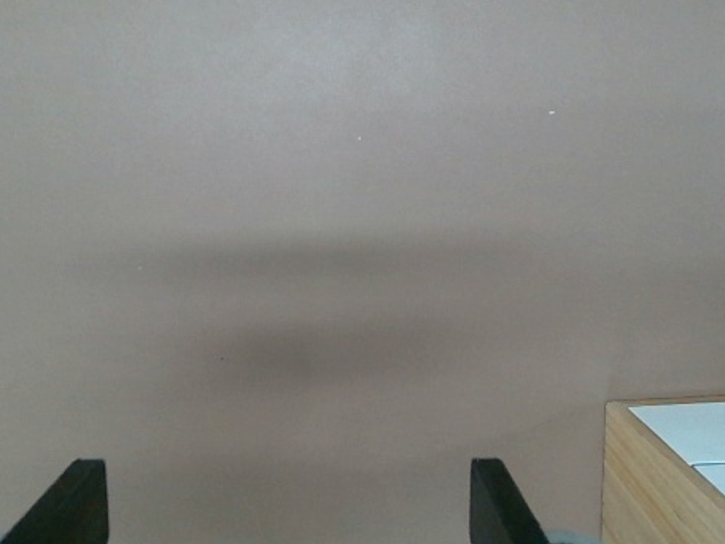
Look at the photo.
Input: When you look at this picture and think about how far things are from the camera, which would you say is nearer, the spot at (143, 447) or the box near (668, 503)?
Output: box near (668, 503)
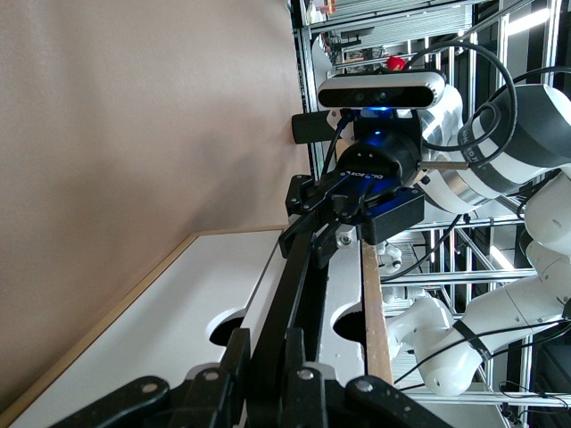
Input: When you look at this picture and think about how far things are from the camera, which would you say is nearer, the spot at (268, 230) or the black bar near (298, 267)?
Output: black bar near (298, 267)
